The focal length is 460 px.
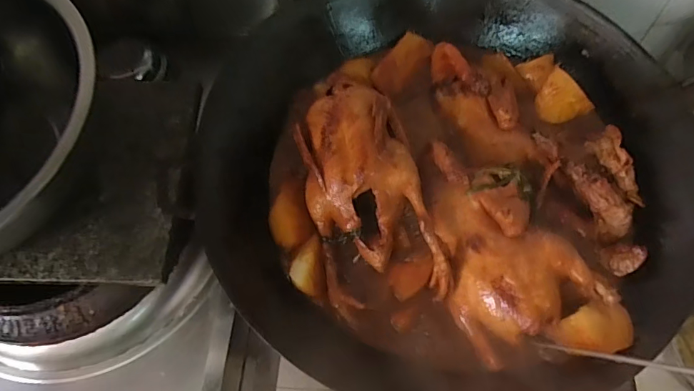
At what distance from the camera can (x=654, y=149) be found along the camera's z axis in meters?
0.656

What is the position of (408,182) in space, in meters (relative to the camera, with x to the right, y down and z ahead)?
(0.080, -0.016, 0.597)

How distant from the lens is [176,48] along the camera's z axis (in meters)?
0.931

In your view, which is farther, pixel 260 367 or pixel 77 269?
pixel 260 367

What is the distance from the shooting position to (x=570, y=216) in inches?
24.32

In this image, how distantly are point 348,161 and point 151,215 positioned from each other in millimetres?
268

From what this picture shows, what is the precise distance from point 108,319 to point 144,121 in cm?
27.9

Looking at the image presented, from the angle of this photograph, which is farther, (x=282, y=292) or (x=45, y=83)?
(x=45, y=83)

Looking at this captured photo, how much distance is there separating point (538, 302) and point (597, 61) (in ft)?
1.390

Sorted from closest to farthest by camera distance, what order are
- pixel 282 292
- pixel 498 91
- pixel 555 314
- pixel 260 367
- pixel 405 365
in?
1. pixel 405 365
2. pixel 555 314
3. pixel 282 292
4. pixel 498 91
5. pixel 260 367

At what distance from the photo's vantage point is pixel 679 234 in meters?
0.581

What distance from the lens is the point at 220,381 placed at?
24.20 inches

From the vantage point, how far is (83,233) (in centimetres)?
61.8

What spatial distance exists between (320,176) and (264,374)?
0.395m

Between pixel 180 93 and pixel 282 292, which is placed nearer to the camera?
pixel 282 292

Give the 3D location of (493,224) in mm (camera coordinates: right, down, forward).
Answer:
(182, 36, 568)

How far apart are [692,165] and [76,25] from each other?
81.5 cm

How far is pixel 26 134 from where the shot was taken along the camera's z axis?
0.712m

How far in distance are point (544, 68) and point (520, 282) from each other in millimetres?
370

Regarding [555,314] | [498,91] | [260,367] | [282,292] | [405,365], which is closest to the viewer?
[405,365]

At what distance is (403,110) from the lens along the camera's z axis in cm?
72.8

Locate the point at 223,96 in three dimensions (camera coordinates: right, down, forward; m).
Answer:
(-0.171, -0.138, 0.663)

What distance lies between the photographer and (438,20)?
0.773 m
